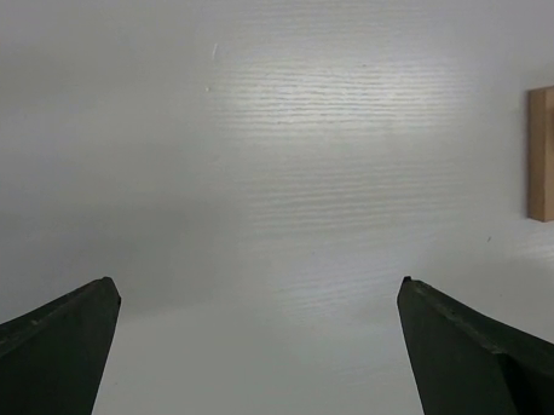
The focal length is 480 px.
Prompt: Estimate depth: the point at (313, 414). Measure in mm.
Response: The camera is 329 mm from the point at (313, 414).

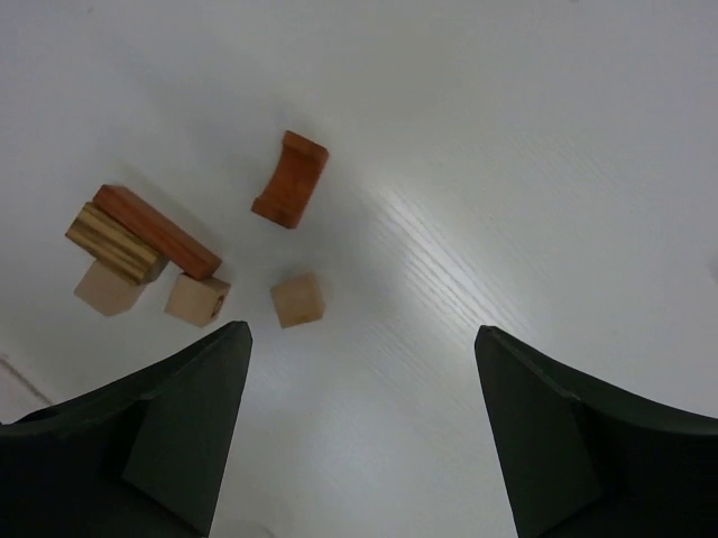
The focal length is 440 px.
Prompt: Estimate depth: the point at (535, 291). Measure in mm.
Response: The camera is 333 mm from the point at (535, 291).

